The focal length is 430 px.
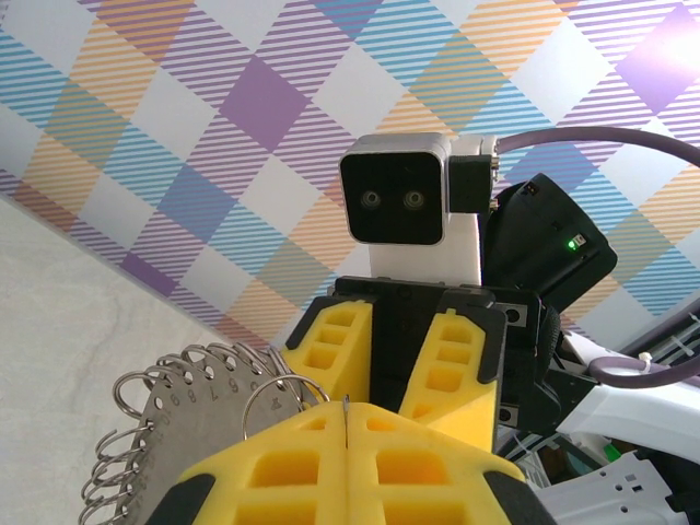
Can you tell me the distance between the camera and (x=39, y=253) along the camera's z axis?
531 mm

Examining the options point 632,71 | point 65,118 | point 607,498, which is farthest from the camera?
point 65,118

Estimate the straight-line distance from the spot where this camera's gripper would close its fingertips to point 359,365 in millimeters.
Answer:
69

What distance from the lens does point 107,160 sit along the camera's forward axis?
0.599 metres

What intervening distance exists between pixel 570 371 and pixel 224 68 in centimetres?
50.8

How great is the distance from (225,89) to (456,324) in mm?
506

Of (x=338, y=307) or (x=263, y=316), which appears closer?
(x=338, y=307)

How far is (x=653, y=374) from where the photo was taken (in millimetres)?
284

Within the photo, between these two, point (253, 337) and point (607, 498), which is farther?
point (253, 337)

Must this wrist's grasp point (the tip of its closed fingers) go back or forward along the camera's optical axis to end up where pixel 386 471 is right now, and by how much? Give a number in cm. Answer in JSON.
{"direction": "back", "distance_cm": 2.1}

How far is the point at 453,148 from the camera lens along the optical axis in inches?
6.65

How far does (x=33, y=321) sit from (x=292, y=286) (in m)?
0.335

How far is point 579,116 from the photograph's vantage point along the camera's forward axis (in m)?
0.543

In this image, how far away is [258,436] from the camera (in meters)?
0.074

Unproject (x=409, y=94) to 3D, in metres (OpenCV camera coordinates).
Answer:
(0.083, -0.215, 0.543)

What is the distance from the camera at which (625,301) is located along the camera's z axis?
66.1cm

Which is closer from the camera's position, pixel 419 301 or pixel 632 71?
pixel 419 301

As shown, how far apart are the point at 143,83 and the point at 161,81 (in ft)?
0.079

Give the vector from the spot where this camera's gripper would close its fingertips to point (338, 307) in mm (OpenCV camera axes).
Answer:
(-3, -18, 80)

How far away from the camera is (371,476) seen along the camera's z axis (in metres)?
0.063

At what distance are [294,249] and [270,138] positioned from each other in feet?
0.544

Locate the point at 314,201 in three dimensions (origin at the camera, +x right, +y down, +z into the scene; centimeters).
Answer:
(-4.2, -8.9, 61.3)

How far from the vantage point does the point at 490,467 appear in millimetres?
64

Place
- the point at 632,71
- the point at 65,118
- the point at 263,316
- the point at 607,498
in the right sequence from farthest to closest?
the point at 263,316 > the point at 65,118 > the point at 632,71 > the point at 607,498

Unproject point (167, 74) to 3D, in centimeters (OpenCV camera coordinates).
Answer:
(-22.6, -24.2, 54.6)

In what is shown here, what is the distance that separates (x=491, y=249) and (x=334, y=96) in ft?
1.246

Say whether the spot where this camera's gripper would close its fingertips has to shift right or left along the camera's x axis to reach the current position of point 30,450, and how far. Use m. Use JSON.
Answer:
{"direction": "left", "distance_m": 0.278}
